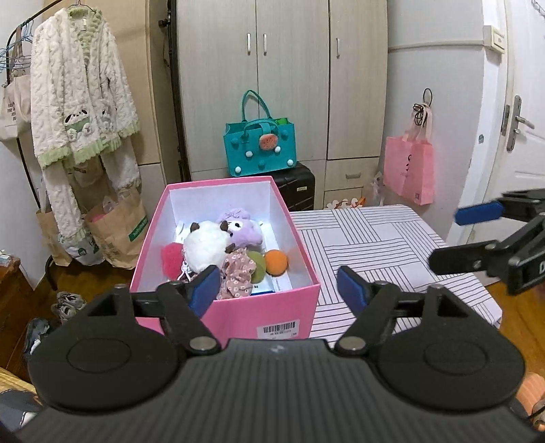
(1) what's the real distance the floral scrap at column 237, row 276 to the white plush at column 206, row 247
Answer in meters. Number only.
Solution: 0.066
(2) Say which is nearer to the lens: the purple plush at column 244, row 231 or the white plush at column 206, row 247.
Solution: white plush
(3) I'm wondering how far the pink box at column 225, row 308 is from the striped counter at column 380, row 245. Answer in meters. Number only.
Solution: 0.358
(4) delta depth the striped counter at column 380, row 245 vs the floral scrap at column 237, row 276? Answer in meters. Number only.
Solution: 0.155
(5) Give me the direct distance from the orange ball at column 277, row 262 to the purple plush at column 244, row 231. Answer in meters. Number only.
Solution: 0.079
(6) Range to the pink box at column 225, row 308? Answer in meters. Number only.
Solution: 0.239
